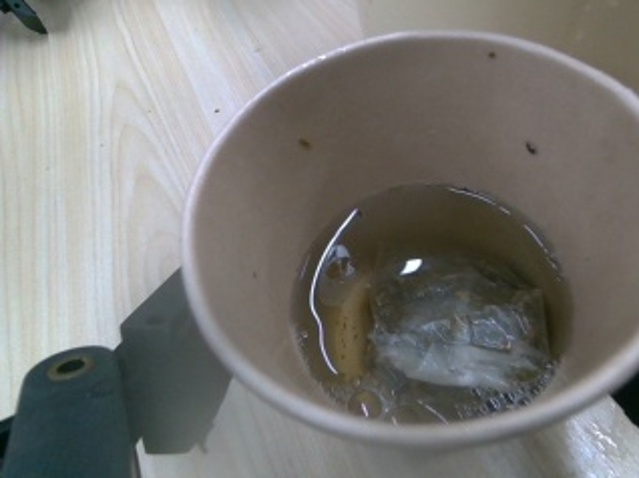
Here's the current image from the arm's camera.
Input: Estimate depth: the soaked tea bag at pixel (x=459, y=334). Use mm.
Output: 85 millimeters
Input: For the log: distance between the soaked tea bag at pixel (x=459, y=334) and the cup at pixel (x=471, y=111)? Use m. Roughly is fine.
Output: 0.04 meters
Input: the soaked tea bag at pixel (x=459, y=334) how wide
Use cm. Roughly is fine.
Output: 3 centimeters
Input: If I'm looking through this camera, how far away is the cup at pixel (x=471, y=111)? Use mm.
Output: 77 millimeters
